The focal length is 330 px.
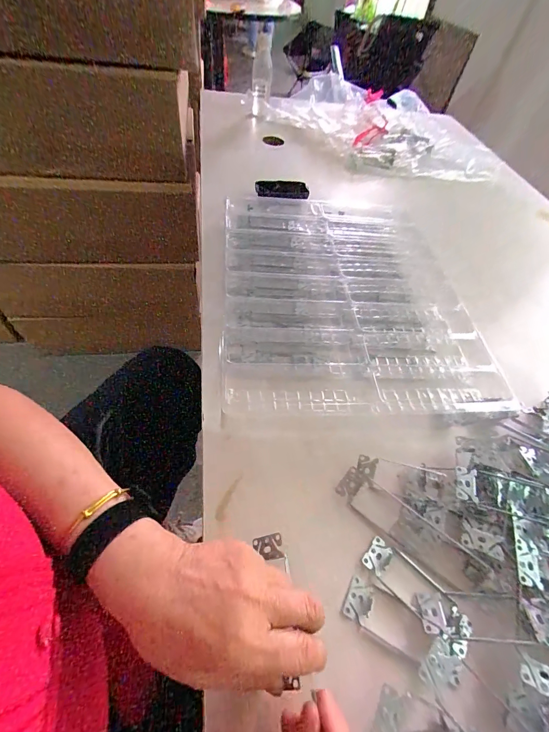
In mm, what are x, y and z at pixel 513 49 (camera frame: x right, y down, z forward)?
(1236, -1640, 1701)

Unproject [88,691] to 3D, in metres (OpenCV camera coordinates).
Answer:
(-0.147, 0.256, 0.259)

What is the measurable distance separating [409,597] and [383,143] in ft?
3.289

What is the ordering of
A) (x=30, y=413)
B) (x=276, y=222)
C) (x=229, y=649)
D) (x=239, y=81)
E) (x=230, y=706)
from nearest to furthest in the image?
(x=229, y=649) < (x=230, y=706) < (x=30, y=413) < (x=276, y=222) < (x=239, y=81)

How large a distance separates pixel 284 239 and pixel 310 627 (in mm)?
506

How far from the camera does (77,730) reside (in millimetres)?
245

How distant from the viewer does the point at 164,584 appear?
22.4cm

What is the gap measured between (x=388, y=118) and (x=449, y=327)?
2.560 ft

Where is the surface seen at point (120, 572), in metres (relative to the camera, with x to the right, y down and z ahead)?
(-0.105, 0.140, 0.224)

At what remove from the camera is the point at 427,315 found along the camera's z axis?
19.41 inches

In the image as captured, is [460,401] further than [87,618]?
Yes

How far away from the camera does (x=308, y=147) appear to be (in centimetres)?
90.6

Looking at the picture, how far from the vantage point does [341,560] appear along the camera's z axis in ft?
1.055

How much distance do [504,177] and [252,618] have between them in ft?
3.551

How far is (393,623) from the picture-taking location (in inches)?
11.55

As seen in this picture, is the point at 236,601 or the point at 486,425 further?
the point at 486,425

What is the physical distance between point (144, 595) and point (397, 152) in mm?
1011

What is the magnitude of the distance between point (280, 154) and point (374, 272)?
563 mm

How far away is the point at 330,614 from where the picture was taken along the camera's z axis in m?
0.293

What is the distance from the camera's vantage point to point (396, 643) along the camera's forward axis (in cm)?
28.5

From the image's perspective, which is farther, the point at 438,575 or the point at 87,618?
the point at 438,575

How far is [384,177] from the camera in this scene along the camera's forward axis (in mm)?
843

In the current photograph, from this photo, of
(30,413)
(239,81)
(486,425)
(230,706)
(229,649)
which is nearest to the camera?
(229,649)
